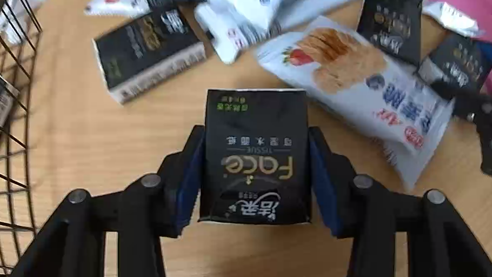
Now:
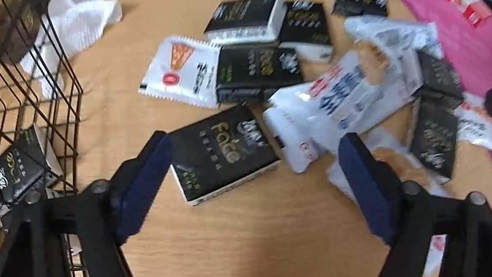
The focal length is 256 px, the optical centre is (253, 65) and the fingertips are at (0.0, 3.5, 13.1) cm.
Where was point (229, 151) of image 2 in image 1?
[151, 39]
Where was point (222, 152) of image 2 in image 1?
[145, 41]
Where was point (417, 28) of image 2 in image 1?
out of view
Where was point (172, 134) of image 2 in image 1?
[103, 38]
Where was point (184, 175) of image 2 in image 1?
[108, 67]
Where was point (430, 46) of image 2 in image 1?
out of view
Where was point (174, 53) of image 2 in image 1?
out of view
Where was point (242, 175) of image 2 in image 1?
[163, 60]
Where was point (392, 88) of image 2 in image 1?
out of view
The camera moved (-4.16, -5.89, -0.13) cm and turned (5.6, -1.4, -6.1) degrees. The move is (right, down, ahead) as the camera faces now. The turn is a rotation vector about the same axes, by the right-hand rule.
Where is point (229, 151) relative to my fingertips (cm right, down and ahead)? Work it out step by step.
In image 1: (151, 39)
Lens distortion: small
With the camera's turn undone = (151, 39) rotated by (-5.6, 1.4, 6.1) degrees = (161, 54)
Parallax in y = 54 - 151 = -97 px
Pixels from centre = 54 - 65 = -11 px
Depth = (focal length * move down - pixels from centre * move ahead) / parallax = (256 * (-5.89) - (-11) * (-0.13)) / (-97) = (-1507.84 - 1.43) / (-97) = -1509.27 / (-97) = 15.6 cm
Right of the camera ≈ -1.5 cm
Down from the camera ≈ 5.4 cm
Offset = (right, down, depth) - fingertips = (-1.5, 5.4, 15.6) - (0.0, 3.5, 13.1) = (-1.5, 1.9, 2.5) cm
Between the fingers? no
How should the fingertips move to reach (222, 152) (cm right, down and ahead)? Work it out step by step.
In image 1: (145, 41)
Lens distortion: small
With the camera's turn undone = (145, 41) rotated by (-5.6, 1.4, 6.1) degrees = (155, 55)
Parallax in y = 55 - 152 = -97 px
Pixels from centre = 55 - 65 = -10 px
Depth = (focal length * move down - pixels from centre * move ahead) / parallax = (256 * (-5.89) - (-10) * (-0.13)) / (-97) = (-1507.84 - 1.3) / (-97) = -1509.14 / (-97) = 15.6 cm
Right of the camera ≈ -1.9 cm
Down from the camera ≈ 5.5 cm
Offset = (right, down, depth) - fingertips = (-1.9, 5.5, 15.6) - (0.0, 3.5, 13.1) = (-1.9, 2.0, 2.5) cm
Between the fingers? no
